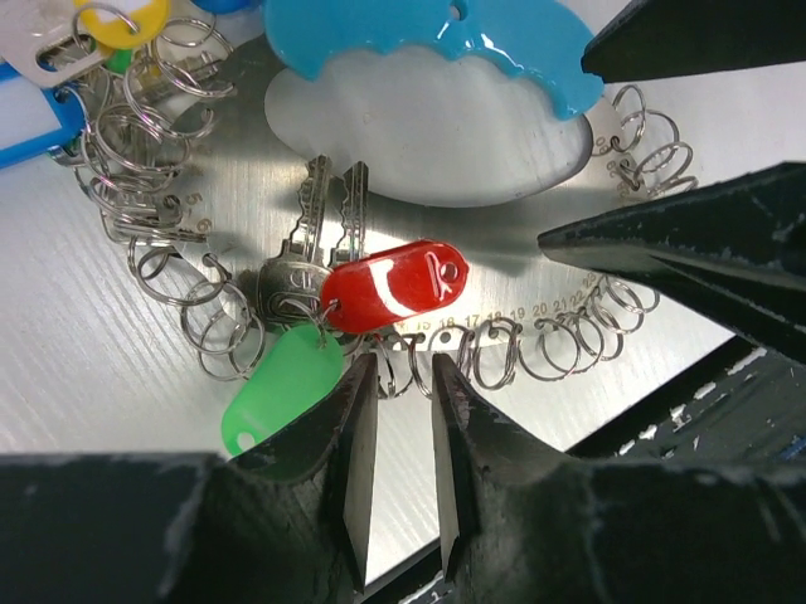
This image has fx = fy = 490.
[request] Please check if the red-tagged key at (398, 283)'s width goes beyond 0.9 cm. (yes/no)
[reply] Yes
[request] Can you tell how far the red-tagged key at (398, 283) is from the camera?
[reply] 15.4 cm
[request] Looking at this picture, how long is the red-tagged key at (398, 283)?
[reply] 4.8 cm
